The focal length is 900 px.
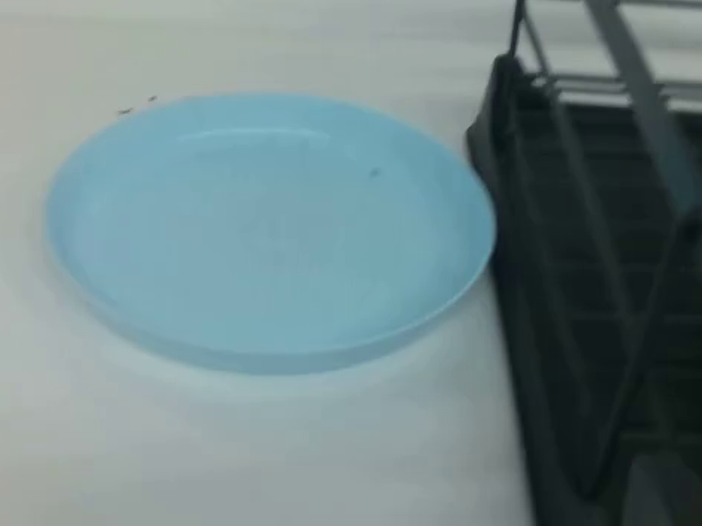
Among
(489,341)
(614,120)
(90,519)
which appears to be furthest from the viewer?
(614,120)

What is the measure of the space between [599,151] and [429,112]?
97mm

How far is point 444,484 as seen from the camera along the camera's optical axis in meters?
0.299

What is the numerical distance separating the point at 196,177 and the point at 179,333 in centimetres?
11.6

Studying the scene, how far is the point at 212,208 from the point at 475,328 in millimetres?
136

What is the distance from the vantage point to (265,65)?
0.541 m

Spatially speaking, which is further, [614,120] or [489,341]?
[614,120]

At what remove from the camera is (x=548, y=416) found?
307 millimetres

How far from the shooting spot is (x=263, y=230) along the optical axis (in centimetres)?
40.8

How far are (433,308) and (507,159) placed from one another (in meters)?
0.100

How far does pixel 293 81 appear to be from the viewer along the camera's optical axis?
52.7cm

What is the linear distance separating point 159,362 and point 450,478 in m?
0.116

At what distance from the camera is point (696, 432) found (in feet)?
1.049

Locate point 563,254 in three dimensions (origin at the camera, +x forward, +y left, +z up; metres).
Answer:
(0.396, -0.093, 0.004)

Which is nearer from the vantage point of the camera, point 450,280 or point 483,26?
point 450,280

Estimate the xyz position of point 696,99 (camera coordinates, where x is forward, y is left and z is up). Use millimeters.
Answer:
(524, -198, 93)

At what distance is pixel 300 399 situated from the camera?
324mm

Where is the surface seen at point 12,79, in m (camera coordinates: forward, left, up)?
(0.503, 0.186, 0.100)

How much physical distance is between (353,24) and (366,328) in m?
0.271

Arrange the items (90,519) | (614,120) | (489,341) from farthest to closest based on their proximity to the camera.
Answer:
(614,120) > (489,341) > (90,519)

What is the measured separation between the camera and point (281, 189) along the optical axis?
43.8cm

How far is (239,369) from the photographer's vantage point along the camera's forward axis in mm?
332

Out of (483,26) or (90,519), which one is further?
(483,26)
